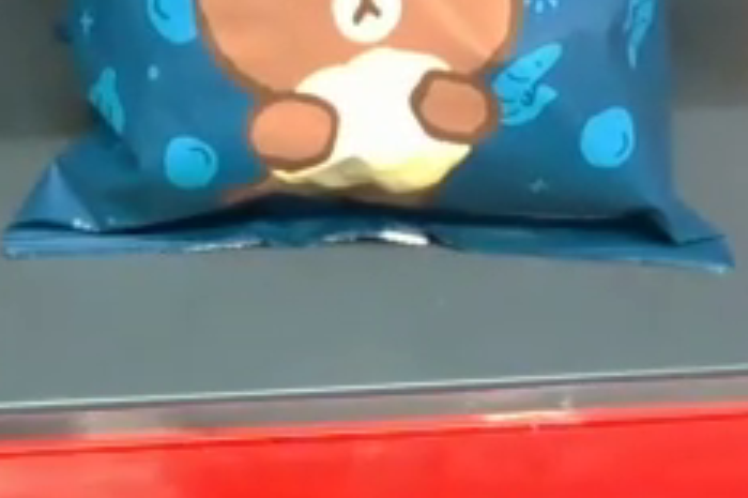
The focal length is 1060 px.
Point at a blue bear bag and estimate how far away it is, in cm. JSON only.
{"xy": [370, 14], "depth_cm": 25.4}
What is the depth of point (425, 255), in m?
0.30
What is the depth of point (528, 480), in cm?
26.9
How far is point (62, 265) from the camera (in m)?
0.30
